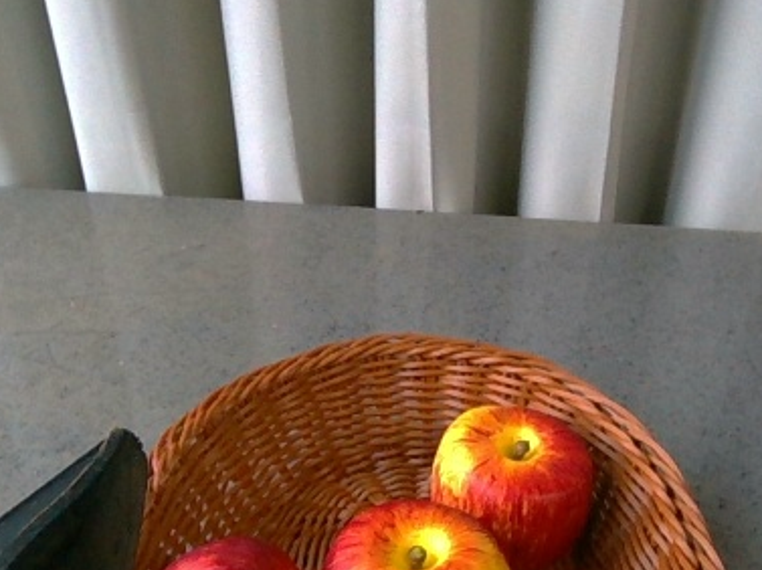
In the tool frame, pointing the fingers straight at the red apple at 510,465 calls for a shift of 4.1 centimetres to the right and 16.2 centimetres down.
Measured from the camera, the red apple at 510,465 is 33.7 centimetres away.
